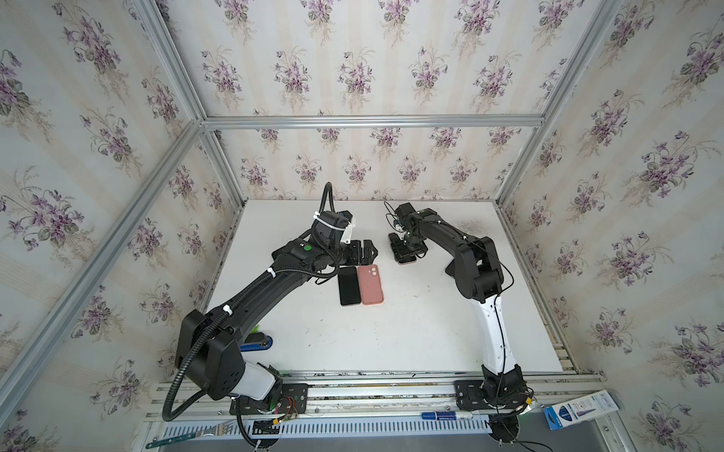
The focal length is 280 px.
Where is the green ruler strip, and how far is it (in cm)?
(183, 436), 68.3 cm
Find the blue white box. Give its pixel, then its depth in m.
(562, 414), 0.714 m
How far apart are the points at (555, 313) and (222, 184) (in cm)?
134.7
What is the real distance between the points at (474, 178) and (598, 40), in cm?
56.6
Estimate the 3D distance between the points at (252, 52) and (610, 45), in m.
1.03
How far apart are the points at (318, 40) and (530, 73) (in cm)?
68.5
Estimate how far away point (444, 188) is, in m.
1.25
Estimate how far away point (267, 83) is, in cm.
93.3
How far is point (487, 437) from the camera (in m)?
0.70
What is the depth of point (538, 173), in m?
1.05
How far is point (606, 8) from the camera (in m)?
0.74
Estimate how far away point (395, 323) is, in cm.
88.8
